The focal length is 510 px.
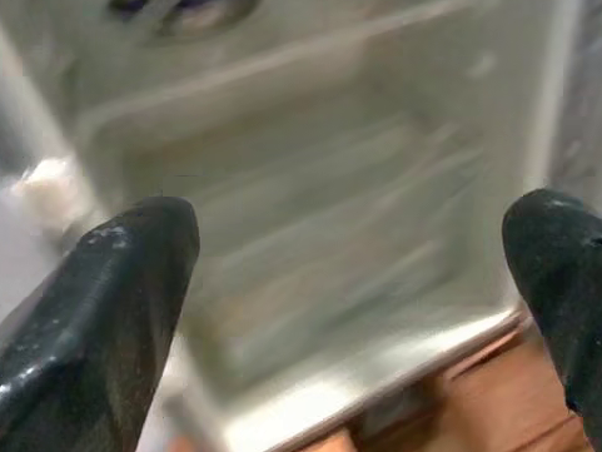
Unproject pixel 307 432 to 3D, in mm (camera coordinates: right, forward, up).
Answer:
(8, 603, -239)

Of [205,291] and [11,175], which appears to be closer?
[11,175]

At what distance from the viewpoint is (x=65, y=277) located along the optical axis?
6.7 cm

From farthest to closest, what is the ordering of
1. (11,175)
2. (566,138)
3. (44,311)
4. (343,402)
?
(343,402), (566,138), (11,175), (44,311)

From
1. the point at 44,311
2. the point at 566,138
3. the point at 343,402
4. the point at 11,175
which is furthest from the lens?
the point at 343,402

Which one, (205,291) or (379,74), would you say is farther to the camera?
(379,74)

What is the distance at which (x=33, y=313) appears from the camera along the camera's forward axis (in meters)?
0.063

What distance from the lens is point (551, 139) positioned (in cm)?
46.8

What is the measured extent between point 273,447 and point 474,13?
51.9 centimetres

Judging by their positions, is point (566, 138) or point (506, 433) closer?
point (566, 138)

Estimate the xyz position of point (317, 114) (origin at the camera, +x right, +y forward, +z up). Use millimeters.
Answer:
(23, 727, 161)

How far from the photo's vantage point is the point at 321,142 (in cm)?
67.8

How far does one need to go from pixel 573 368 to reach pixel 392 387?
588 millimetres

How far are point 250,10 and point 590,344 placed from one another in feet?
1.485

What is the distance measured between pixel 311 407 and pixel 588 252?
0.586 metres

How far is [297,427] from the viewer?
604 mm

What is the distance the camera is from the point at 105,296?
0.065 meters

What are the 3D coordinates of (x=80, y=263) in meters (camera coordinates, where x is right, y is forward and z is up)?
(-0.029, 0.069, -0.005)

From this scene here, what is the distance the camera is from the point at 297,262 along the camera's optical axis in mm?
567

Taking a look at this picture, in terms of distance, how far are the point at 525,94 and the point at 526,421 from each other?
1.332 feet

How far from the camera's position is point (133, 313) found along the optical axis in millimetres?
71

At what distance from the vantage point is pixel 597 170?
1.473 ft

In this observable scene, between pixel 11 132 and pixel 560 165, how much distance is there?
45.2cm
